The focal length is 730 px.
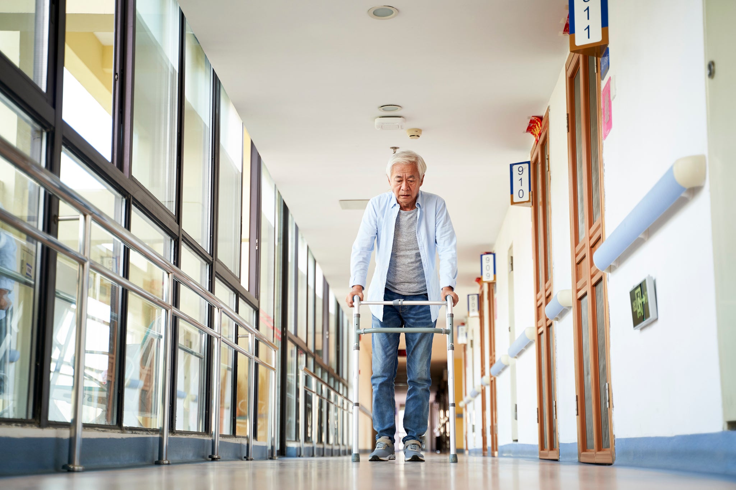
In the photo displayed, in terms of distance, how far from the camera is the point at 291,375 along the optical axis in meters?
8.48

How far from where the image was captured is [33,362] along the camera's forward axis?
6.94 ft

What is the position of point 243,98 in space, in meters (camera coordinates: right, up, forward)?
(-0.89, 1.05, 5.28)

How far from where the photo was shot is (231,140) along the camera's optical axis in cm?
559

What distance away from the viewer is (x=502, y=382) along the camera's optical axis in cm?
860

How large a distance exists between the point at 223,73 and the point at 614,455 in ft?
11.0

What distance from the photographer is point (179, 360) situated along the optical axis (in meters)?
3.92

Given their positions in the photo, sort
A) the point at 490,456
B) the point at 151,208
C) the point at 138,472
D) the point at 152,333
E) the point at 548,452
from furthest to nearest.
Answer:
the point at 490,456
the point at 548,452
the point at 151,208
the point at 152,333
the point at 138,472

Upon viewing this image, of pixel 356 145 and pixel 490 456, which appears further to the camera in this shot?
pixel 490 456

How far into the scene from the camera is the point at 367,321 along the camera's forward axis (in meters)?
15.8

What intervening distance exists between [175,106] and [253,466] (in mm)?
2256

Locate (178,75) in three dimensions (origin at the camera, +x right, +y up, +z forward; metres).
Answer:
(-1.09, 0.98, 4.23)

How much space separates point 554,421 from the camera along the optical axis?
17.4 feet

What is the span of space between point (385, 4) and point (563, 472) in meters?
2.78

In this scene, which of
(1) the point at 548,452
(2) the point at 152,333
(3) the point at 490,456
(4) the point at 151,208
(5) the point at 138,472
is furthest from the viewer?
(3) the point at 490,456

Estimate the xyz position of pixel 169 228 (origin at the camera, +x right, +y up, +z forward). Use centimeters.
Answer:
(-108, 9, 398)

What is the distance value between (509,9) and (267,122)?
2.30 meters

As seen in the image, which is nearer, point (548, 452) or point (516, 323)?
point (548, 452)

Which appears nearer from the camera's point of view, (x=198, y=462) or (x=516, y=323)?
(x=198, y=462)

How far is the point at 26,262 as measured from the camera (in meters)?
2.07

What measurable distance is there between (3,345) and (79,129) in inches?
47.0

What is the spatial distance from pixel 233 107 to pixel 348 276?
678 cm

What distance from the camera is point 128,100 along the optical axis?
3.41 meters
